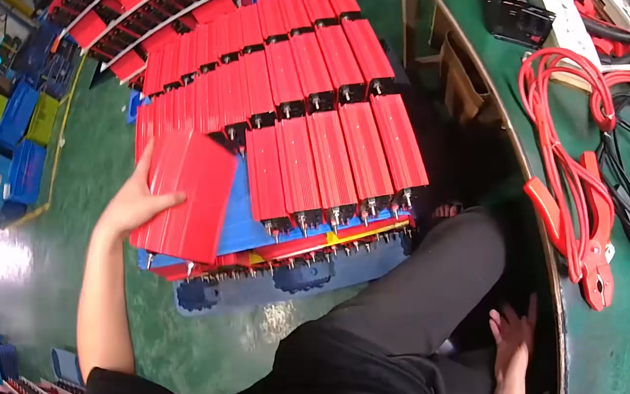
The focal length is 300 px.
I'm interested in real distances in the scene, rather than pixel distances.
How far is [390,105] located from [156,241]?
0.50 metres

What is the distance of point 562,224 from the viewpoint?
27.8 centimetres

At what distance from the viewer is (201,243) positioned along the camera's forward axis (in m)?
0.48

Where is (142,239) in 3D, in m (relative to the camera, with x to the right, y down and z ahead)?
(-0.270, 0.065, 0.413)

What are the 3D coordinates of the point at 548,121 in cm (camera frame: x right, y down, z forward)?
(32.8, -10.7, 31.9)

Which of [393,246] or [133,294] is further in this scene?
[133,294]

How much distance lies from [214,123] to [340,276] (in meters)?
0.62

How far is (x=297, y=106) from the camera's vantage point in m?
0.65

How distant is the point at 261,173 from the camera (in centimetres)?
60.8

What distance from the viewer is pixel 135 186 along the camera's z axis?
0.38 metres

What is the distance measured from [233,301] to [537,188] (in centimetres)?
110.0

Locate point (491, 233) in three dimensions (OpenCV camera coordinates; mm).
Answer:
(323, 65, 481)

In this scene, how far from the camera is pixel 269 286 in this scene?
1.14 meters

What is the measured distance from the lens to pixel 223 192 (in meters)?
0.53

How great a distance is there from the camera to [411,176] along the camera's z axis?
0.53m

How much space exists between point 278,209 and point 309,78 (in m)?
0.30

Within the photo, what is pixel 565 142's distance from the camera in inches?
12.00

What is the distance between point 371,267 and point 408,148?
50.9cm

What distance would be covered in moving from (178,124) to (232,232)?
1.028 feet
